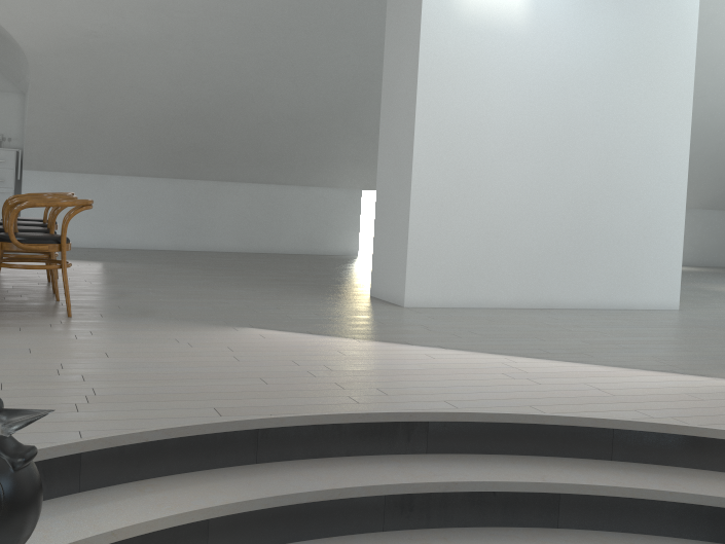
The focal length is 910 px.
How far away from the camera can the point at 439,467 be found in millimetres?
3614

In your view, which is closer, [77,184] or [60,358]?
[60,358]

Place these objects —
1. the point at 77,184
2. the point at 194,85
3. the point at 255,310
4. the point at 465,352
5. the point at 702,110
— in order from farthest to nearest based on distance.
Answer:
the point at 702,110, the point at 77,184, the point at 194,85, the point at 255,310, the point at 465,352

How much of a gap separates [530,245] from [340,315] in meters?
1.92

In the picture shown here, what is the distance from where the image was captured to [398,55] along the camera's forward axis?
7340mm

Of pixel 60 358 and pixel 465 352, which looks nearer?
pixel 60 358

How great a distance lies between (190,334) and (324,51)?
5.43 metres

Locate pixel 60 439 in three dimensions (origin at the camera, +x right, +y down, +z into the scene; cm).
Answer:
(-101, 56, 305)

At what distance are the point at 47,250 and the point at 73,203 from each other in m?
0.33

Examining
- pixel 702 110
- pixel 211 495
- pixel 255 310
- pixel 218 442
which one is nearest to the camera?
pixel 211 495

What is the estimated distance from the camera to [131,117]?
1027 cm

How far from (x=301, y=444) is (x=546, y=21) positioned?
4.97m

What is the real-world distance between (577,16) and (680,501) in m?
4.99

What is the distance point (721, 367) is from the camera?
5280 mm

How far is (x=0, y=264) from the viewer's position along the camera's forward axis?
5.51 metres

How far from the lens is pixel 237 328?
560cm

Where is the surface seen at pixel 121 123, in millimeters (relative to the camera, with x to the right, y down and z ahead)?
(-2770, -1702, 10337)

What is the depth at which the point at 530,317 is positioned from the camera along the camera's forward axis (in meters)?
7.01

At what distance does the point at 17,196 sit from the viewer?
722cm

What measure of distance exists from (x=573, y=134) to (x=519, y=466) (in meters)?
4.46

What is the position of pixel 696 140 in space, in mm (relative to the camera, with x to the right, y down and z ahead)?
(4673, -1845, 12791)

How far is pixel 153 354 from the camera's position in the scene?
462 centimetres

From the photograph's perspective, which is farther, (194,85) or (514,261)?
(194,85)
